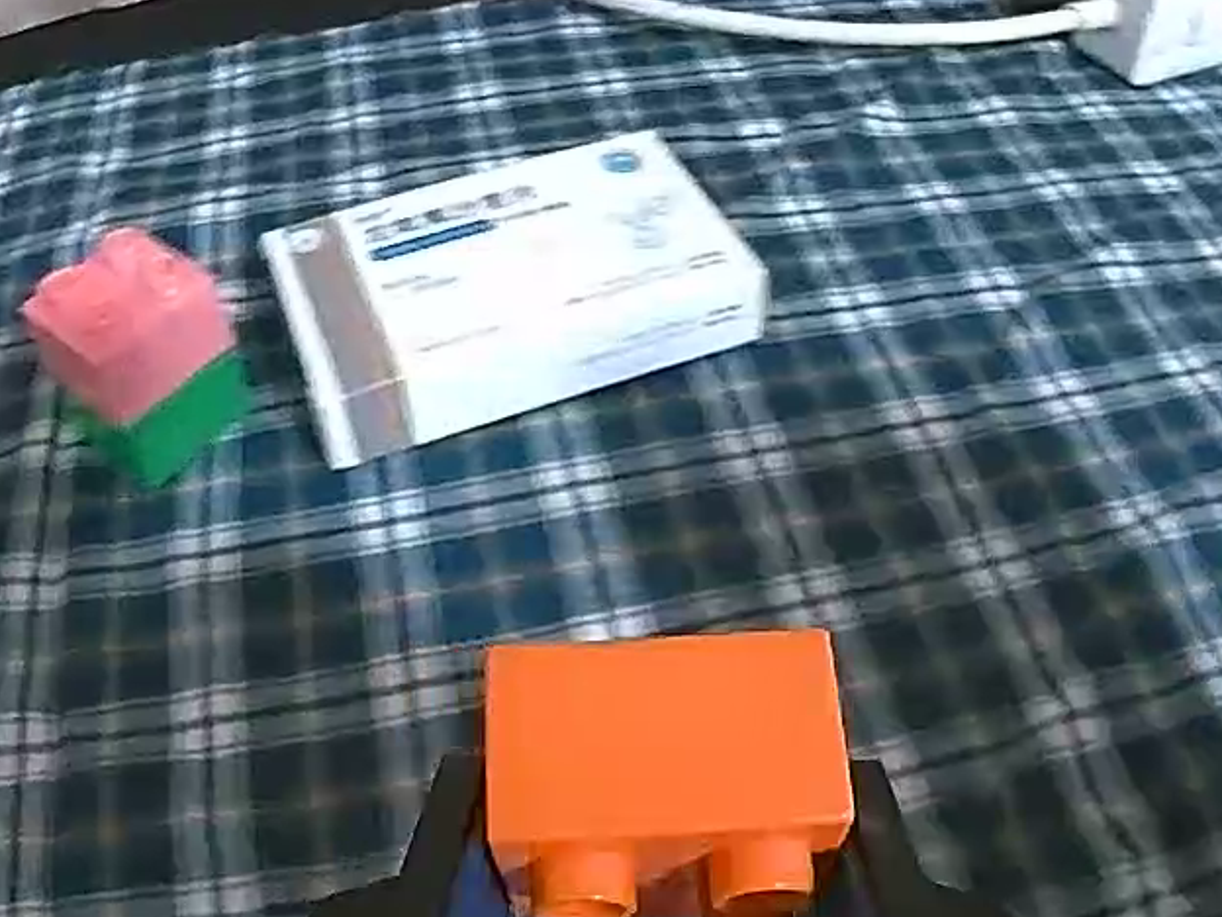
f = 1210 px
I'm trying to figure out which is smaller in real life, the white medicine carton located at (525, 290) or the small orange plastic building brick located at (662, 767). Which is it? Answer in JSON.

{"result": "small orange plastic building brick"}

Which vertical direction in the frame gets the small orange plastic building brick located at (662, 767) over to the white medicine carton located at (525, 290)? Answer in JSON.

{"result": "up"}

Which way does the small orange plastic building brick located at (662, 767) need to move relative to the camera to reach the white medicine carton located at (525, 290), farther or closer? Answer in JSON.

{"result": "farther"}

